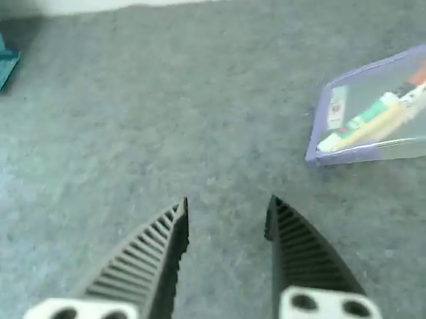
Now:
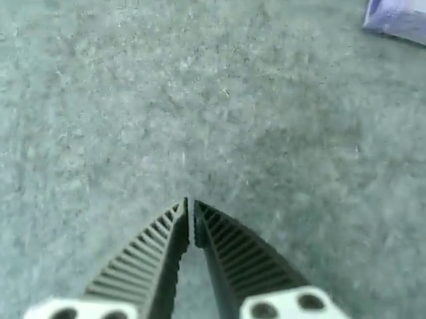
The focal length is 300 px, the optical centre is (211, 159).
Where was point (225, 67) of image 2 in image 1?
[232, 185]
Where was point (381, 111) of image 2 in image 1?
[322, 213]
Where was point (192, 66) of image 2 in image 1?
[213, 184]
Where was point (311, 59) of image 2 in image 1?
[281, 181]
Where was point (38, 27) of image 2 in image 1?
[124, 159]
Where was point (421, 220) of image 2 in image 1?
hidden
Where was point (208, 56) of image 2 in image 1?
[222, 178]
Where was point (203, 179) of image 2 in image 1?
[220, 253]
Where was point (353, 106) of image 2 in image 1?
[306, 210]
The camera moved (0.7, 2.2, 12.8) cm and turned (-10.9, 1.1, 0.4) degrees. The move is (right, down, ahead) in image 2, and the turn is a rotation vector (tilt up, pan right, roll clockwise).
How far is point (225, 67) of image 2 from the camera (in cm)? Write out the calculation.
In image 1: (232, 185)
Lens distortion: small
With the camera's turn undone = (232, 185) rotated by (10.9, -1.1, -0.4) degrees = (226, 128)
Parallax in y = 128 - 67 = 61 px
Pixels from centre = 128 - 159 = -31 px
Depth = (focal length * move down - pixels from centre * move ahead) / parallax = (300 * 2.2 - (-31) * 12.8) / 61 = (660 - (-396.8)) / 61 = 1056.8 / 61 = 17.3 cm
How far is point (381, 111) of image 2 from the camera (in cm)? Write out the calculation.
In image 1: (322, 213)
Lens distortion: small
With the camera's turn undone = (322, 213) rotated by (10.9, -1.1, -0.4) degrees = (314, 154)
Parallax in x = 314 - 381 = -67 px
Pixels from centre = 314 - 211 = 103 px
Depth = (focal length * move right - pixels from centre * move ahead) / parallax = (300 * 0.7 - 103 * 12.8) / (-67) = (210 - 1318.4) / (-67) = -1108.4 / (-67) = 16.5 cm
